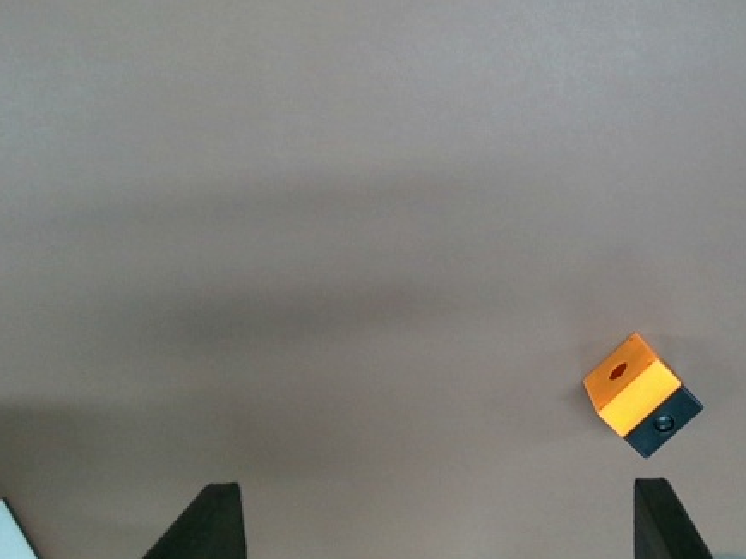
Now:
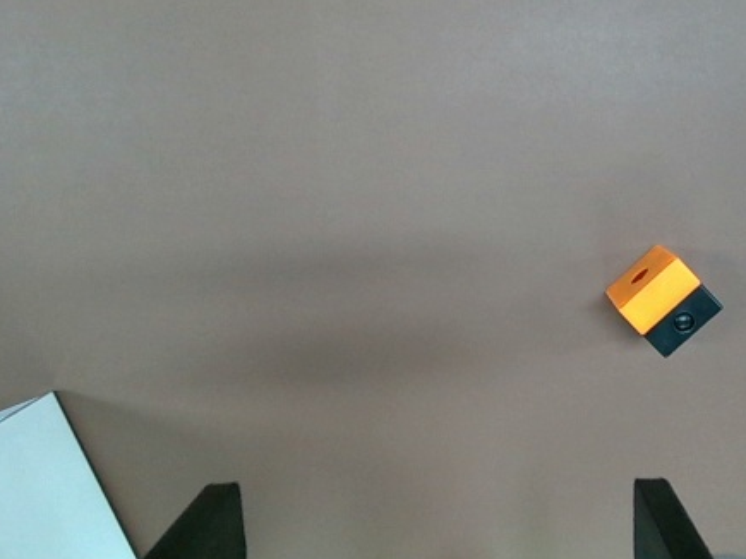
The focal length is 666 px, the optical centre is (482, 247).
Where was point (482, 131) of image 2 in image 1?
[453, 223]
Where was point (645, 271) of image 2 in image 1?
[624, 366]
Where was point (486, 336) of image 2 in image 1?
[460, 429]
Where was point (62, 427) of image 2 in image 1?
[14, 538]
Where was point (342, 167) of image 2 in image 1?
[305, 262]
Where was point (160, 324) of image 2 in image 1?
[117, 426]
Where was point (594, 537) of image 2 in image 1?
out of view
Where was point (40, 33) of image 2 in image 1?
out of view
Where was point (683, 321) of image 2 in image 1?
[663, 422]
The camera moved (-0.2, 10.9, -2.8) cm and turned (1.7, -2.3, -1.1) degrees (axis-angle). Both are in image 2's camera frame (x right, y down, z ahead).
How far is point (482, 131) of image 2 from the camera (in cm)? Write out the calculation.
Same point in image 1: (453, 223)
Lens distortion: small
Corrected for the turn = (453, 223) rotated by (-1.7, 2.3, 1.1) degrees = (480, 242)
Parallax in y = 242 - 131 = 111 px
Pixels from centre = 242 - 247 = -5 px
Depth = (focal length × move down - pixels from centre × move ahead) / parallax = (666 × 10.9 - (-5) × (-2.8)) / 111 = (7259.4 - 14) / 111 = 7245.4 / 111 = 65.3 cm
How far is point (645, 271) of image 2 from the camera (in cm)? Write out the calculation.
Same point in image 1: (624, 366)
Lens distortion: small
Corrected for the turn = (624, 366) rotated by (-1.7, 2.3, 1.1) degrees = (651, 391)
Parallax in y = 391 - 271 = 120 px
Pixels from centre = 391 - 247 = 144 px
Depth = (focal length × move down - pixels from centre × move ahead) / parallax = (666 × 10.9 - 144 × (-2.8)) / 120 = (7259.4 - (-403.2)) / 120 = 7662.6 / 120 = 63.9 cm
